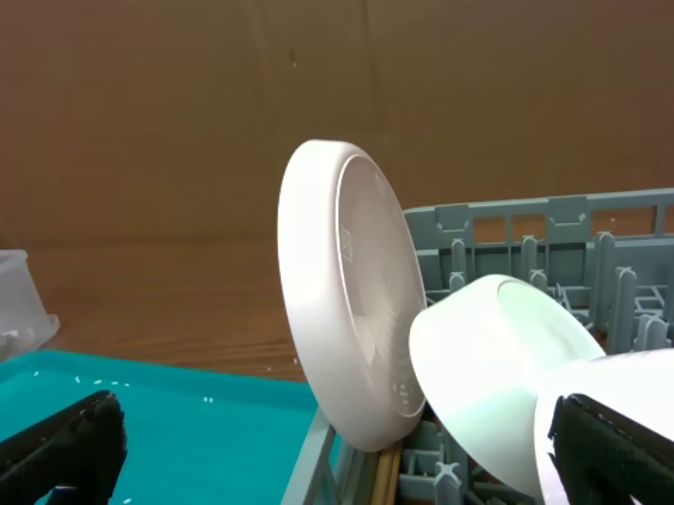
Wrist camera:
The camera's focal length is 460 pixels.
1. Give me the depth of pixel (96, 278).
0.684 m.
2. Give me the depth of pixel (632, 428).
0.074 m.
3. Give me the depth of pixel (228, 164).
0.674 m.
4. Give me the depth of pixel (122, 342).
0.499 m.
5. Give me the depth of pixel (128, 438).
0.360 m.
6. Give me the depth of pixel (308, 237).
0.201 m.
